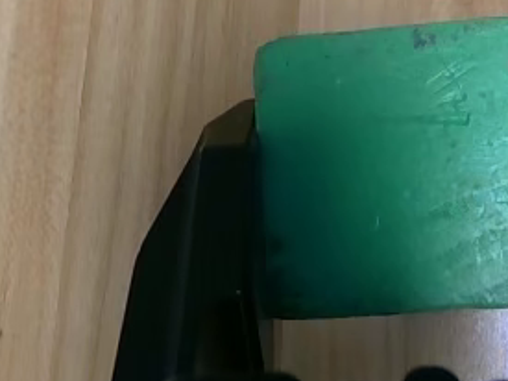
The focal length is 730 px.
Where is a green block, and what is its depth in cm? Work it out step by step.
Location: (403, 143)
Edge pixels: (395, 28), (412, 310)
Size in the image = sqrt((412 - 395)**2 + (310 - 28)**2) = 283 px
Physical size ~ 4.2 cm
Distance = focal length * physical size / size in the image = 730 * 4.2 / 283 = 10.8 cm
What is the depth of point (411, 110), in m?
0.110
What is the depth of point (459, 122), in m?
0.109
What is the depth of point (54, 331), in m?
0.187
